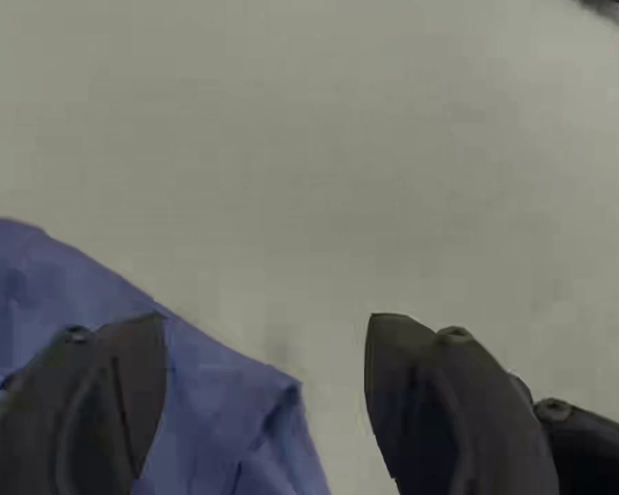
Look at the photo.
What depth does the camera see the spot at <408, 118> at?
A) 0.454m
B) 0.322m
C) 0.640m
B
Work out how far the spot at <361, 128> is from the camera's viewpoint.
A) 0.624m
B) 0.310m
B
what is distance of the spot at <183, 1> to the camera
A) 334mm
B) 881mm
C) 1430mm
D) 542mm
A
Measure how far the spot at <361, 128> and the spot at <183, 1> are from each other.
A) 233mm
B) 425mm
A
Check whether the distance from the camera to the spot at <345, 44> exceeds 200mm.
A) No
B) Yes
B
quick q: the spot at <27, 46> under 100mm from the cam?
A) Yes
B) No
B
